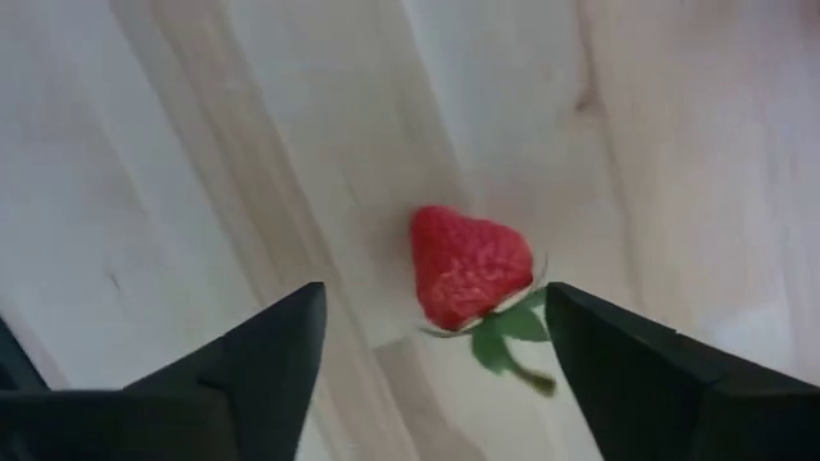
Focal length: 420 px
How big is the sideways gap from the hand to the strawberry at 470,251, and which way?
Right: 0.006 metres.
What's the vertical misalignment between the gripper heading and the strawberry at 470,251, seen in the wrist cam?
Up: 0.012 metres.
